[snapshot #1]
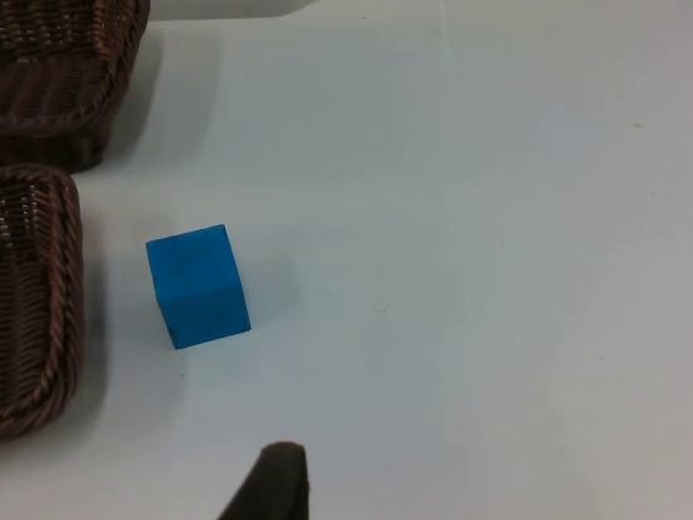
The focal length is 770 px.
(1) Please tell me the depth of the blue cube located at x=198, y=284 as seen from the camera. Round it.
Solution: About 44cm
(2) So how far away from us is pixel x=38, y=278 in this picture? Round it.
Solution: About 50cm
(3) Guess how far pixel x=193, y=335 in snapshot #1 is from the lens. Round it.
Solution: About 47cm
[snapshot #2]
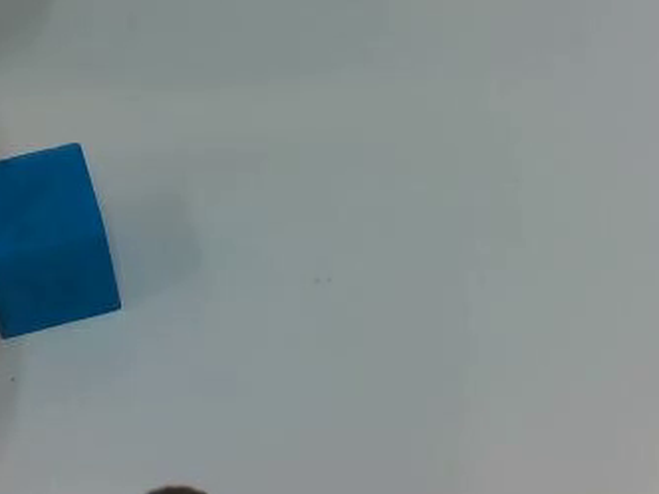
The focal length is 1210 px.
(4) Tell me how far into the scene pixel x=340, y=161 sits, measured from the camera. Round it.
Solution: About 53cm
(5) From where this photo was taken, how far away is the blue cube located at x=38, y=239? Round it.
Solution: About 44cm
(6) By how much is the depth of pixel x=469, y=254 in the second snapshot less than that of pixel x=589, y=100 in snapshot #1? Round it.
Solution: 12cm
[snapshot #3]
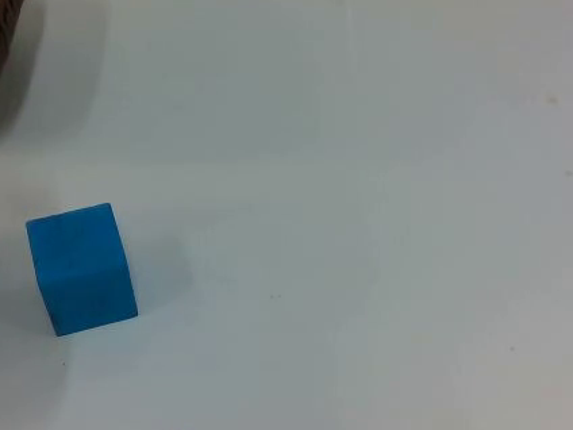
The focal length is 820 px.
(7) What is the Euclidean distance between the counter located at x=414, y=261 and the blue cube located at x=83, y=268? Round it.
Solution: About 20cm
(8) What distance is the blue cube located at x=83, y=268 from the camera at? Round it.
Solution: About 44cm
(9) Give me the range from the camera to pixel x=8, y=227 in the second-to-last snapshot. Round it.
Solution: About 44cm
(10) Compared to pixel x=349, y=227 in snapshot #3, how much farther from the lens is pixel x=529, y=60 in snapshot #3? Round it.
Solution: About 12cm
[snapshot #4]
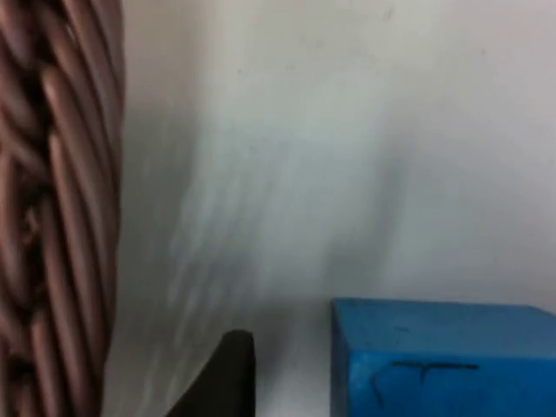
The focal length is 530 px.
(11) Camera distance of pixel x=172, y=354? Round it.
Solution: About 13cm
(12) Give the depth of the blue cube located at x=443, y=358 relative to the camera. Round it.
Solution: About 9cm
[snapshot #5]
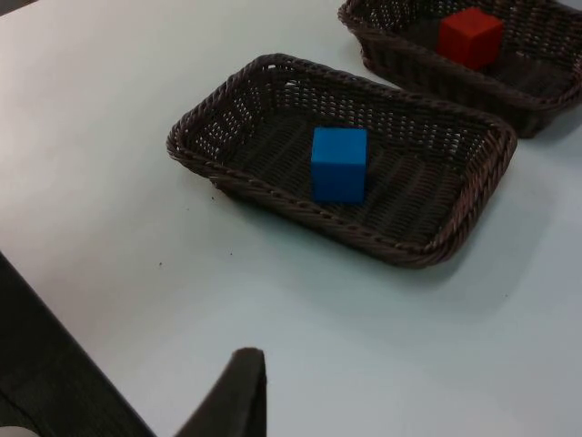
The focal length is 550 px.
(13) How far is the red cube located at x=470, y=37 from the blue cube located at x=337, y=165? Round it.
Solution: About 24cm
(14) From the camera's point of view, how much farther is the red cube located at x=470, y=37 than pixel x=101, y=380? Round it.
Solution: About 17cm
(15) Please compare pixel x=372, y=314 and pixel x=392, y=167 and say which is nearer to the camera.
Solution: Pixel x=372, y=314
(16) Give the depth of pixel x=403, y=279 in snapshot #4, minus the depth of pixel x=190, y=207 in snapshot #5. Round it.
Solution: -42cm
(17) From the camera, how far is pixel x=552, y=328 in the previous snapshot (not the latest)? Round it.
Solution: About 11cm
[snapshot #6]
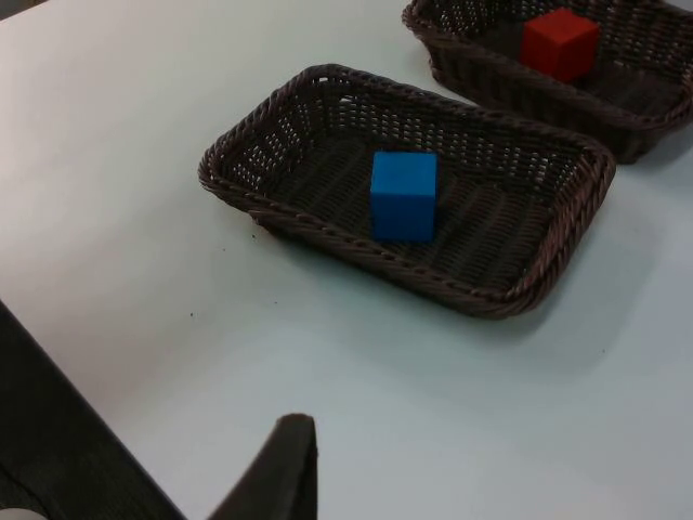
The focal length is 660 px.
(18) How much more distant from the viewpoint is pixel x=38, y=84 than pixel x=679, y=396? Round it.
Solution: About 30cm
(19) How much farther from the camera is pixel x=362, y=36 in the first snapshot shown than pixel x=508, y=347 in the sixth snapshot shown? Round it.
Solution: 22cm
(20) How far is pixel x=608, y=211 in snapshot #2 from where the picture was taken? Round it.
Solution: About 51cm
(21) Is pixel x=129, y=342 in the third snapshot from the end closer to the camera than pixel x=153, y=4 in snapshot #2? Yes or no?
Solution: Yes
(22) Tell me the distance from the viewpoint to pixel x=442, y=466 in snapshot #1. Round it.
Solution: About 41cm
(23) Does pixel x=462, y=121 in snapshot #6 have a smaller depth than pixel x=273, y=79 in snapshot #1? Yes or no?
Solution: Yes
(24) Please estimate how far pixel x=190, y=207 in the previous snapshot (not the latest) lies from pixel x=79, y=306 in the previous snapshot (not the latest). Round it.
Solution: About 14cm
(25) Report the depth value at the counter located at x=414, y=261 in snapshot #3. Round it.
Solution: About 51cm
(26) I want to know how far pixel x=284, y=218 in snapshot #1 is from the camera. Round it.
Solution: About 55cm
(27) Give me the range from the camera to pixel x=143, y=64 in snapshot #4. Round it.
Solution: About 14cm
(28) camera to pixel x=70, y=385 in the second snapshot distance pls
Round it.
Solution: About 45cm
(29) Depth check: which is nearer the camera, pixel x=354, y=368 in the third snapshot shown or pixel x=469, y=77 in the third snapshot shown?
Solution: Pixel x=354, y=368 in the third snapshot shown
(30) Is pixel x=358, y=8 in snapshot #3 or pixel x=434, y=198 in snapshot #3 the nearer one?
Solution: Pixel x=434, y=198 in snapshot #3
